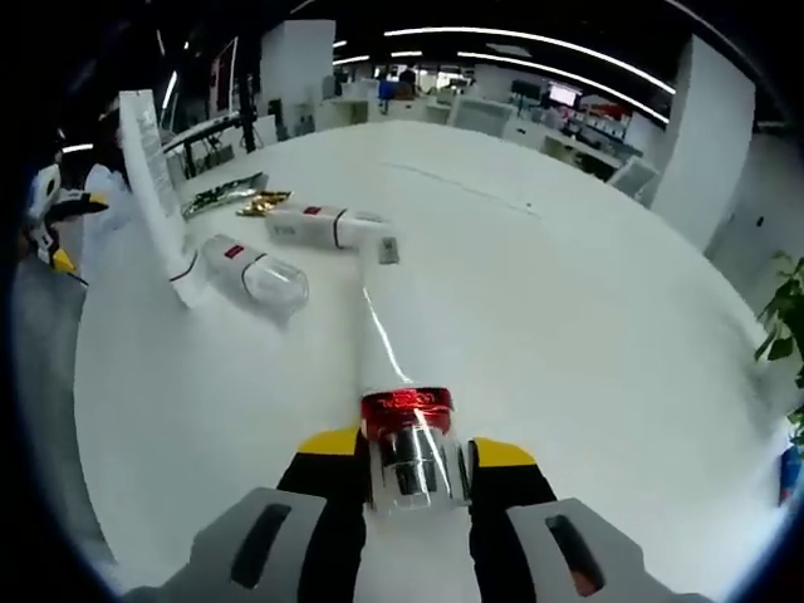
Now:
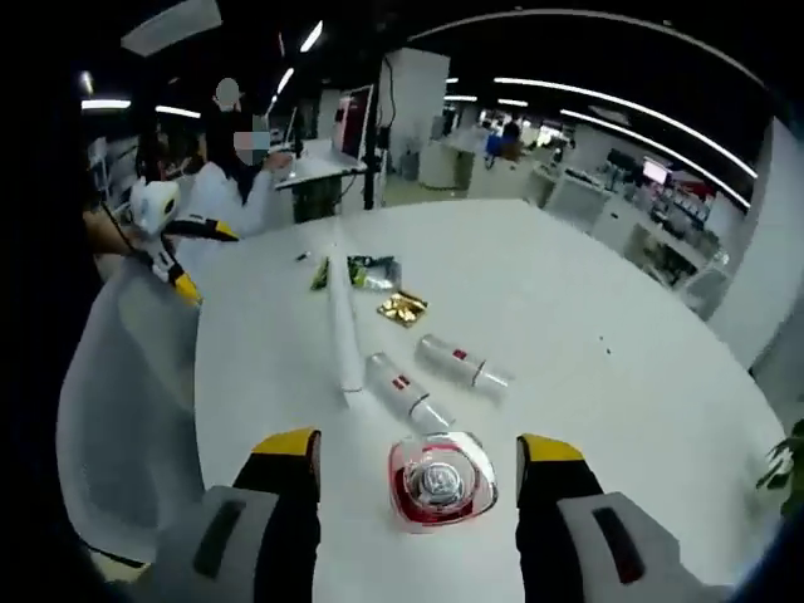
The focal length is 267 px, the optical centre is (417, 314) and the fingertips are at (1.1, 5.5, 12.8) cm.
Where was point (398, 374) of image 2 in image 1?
[234, 245]
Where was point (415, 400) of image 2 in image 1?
[247, 264]
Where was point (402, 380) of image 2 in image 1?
[236, 248]
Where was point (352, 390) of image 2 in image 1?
[177, 275]
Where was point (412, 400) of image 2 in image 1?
[245, 265]
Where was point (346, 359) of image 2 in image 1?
[162, 240]
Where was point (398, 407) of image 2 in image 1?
[239, 288]
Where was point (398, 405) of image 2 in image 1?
[238, 284]
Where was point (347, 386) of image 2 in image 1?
[171, 272]
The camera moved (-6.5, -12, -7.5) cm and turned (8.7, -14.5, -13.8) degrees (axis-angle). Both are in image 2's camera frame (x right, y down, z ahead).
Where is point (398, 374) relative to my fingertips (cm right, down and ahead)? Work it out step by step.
Same point in image 1: (234, 245)
Lens distortion: too large to triangulate
Depth by eye ~ 28.5 cm
Right of the camera ~ -2.0 cm
Down from the camera ~ 6.6 cm
Offset = (right, down, depth) - fingertips = (-2.0, 6.6, 28.5) - (1.1, 5.5, 12.8) = (-3.1, 1.1, 15.7) cm
Is that point where the fingertips would close? no
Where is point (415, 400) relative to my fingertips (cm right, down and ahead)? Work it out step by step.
Same point in image 1: (247, 264)
Lens distortion: too large to triangulate
Depth by eye ~ 26.3 cm
Right of the camera ~ -0.2 cm
Down from the camera ~ 8.7 cm
Offset = (right, down, depth) - fingertips = (-0.2, 8.7, 26.3) - (1.1, 5.5, 12.8) = (-1.3, 3.2, 13.5) cm
Is that point where the fingertips would close? no
